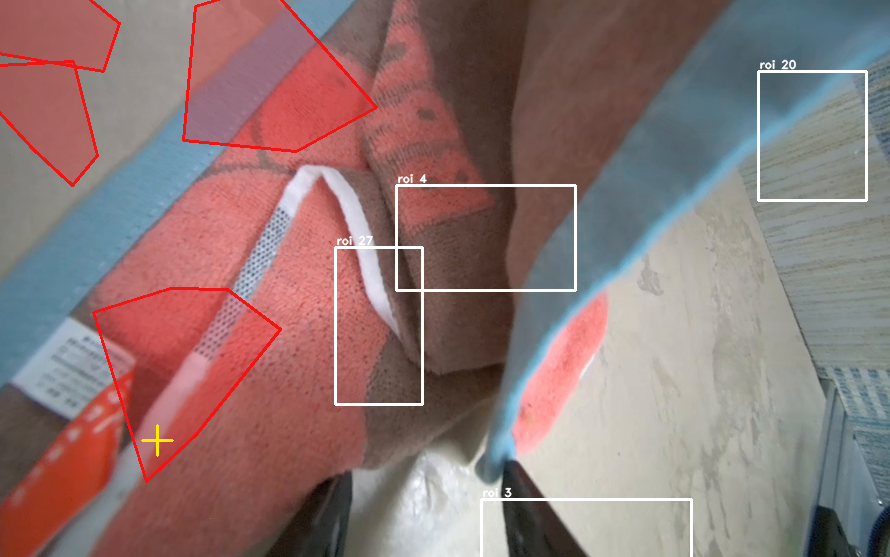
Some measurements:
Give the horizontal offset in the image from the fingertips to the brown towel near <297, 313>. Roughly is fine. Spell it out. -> four centimetres to the left
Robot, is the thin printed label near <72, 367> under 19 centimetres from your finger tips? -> yes
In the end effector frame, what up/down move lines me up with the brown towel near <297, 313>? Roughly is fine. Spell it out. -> three centimetres up
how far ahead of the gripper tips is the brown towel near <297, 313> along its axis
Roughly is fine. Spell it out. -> two centimetres
